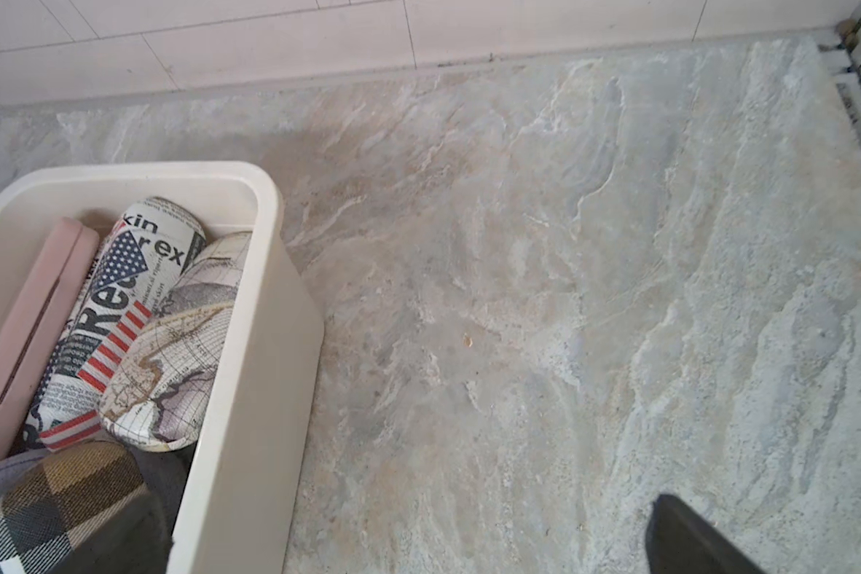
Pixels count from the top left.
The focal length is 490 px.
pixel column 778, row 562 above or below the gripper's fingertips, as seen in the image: below
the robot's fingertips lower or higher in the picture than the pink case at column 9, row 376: lower
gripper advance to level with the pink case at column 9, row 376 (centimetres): 19
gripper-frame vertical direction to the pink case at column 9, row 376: down
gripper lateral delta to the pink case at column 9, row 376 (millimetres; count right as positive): -259
